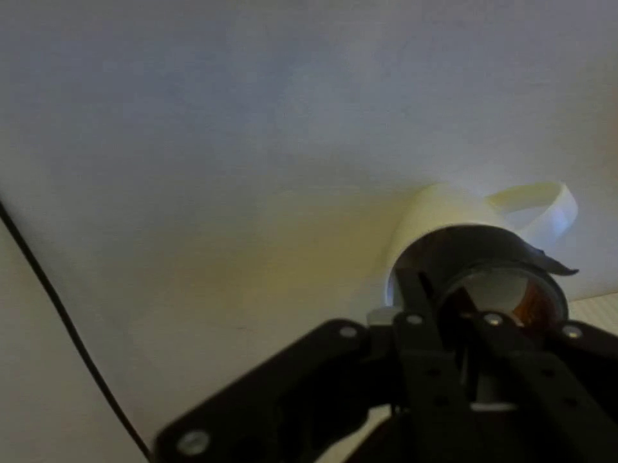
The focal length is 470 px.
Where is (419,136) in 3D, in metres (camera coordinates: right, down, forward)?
(0.075, -0.065, 0.318)

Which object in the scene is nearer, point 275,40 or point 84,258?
point 275,40

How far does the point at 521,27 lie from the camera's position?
0.28m

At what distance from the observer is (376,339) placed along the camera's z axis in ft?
0.41

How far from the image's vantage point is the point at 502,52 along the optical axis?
11.32 inches

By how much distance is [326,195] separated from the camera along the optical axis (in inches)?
13.73

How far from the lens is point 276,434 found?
0.298 ft

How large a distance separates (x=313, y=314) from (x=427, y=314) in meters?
0.27

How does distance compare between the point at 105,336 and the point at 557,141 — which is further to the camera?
the point at 105,336

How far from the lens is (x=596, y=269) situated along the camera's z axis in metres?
0.33

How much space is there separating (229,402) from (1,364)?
492 mm

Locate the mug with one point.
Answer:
[429, 207]

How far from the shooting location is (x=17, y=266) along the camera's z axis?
433mm

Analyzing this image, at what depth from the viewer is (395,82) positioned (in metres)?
0.31

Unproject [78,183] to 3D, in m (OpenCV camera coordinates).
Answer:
(-0.181, -0.038, 0.387)

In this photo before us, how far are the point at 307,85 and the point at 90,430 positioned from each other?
0.42m

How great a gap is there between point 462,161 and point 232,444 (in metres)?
0.28

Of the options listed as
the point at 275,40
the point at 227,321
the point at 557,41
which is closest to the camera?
the point at 557,41
